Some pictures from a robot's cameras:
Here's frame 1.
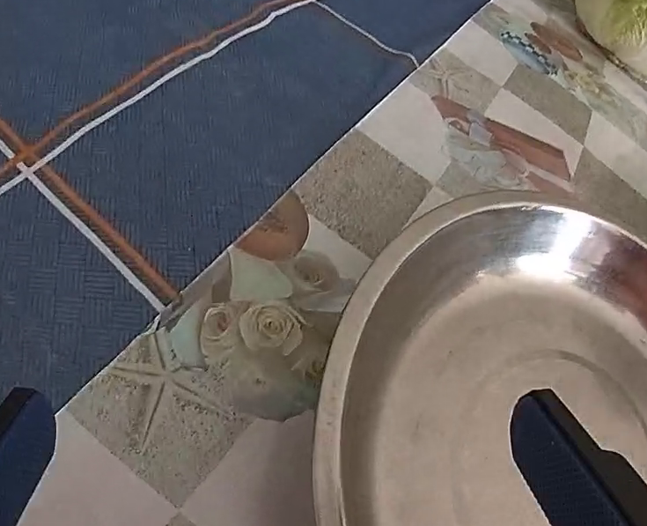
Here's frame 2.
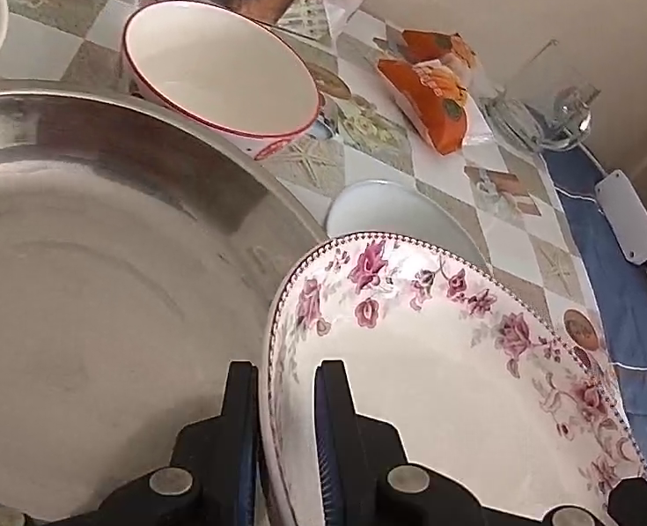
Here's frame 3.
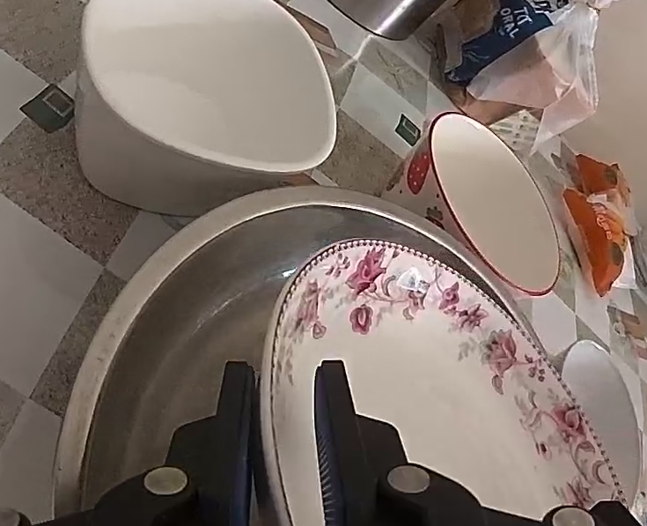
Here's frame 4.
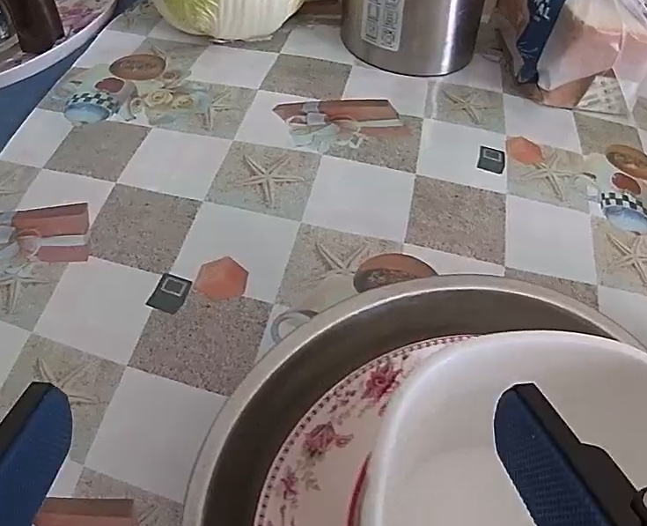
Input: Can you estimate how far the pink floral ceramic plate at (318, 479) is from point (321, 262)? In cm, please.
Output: 14.3 cm
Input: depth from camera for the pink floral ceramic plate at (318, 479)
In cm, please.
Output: 20.5 cm
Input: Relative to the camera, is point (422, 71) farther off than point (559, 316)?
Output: yes
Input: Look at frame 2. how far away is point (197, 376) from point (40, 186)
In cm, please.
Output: 10.2 cm
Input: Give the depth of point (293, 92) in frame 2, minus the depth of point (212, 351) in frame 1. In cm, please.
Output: 12.1 cm
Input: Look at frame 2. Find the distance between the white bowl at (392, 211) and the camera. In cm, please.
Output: 29.4 cm
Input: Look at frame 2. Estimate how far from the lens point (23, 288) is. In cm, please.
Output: 17.8 cm
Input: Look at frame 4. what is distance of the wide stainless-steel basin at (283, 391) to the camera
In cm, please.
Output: 21.1 cm
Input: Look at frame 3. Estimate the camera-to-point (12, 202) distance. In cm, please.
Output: 18.0 cm
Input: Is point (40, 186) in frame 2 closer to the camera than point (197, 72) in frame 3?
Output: yes
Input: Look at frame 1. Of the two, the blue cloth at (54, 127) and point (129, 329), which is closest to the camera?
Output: point (129, 329)
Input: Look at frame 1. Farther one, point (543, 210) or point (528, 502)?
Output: point (543, 210)
